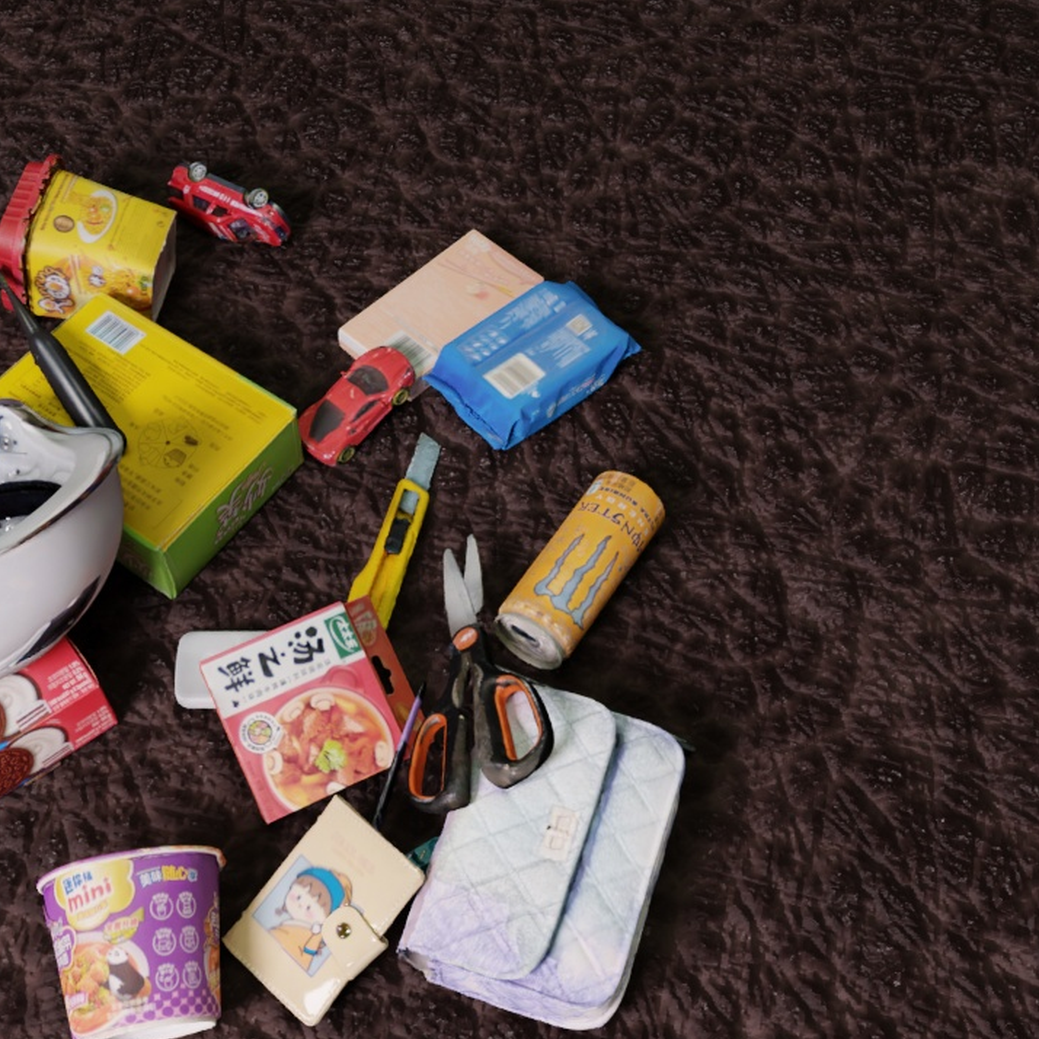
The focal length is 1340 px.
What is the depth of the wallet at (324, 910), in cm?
81.2
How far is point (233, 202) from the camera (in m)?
1.129
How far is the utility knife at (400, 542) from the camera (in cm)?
97.8
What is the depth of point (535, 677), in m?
0.903
